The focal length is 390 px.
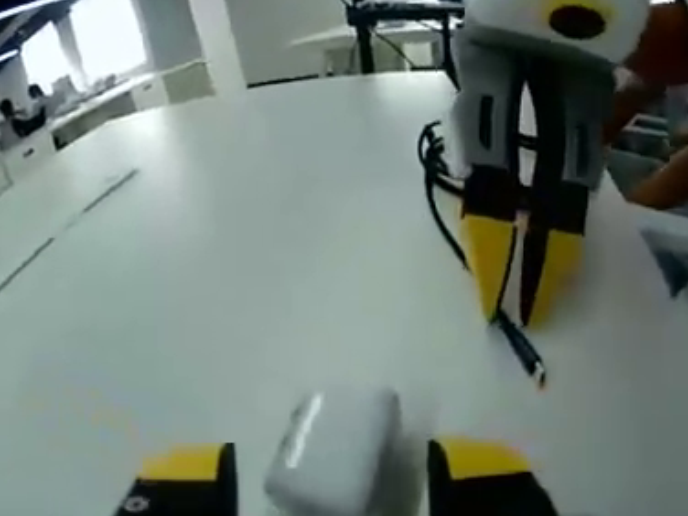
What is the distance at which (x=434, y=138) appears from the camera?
14.17 inches

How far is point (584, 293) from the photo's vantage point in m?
0.185

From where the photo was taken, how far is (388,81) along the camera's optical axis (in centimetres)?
65.0

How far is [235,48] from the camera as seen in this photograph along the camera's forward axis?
13.150 ft

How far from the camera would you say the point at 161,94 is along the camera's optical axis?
108.70 inches

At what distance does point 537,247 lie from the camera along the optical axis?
16.3 centimetres

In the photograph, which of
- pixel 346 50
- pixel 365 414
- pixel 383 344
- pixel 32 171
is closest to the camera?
pixel 365 414

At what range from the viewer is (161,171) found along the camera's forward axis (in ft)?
1.478

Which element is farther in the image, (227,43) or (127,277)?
(227,43)

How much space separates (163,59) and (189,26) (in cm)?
55.5

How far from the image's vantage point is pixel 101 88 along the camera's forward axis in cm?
412.6

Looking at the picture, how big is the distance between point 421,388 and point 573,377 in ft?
0.236

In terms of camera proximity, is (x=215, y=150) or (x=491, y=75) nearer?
(x=491, y=75)

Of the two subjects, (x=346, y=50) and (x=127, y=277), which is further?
(x=346, y=50)

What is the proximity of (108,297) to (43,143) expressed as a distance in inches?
95.70

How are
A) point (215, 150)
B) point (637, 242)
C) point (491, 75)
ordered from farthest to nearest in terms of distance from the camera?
point (215, 150) → point (637, 242) → point (491, 75)

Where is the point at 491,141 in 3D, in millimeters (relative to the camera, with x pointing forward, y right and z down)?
(157, 66, -51)

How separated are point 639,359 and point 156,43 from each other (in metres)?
4.887

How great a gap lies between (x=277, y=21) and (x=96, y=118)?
9.366ft

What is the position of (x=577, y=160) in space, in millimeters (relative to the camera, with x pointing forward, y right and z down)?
(153, 109, -46)

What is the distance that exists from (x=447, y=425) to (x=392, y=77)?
68.4 centimetres

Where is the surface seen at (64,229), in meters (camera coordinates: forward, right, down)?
(0.371, -0.331, -0.036)

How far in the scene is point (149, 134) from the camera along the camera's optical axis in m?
0.661
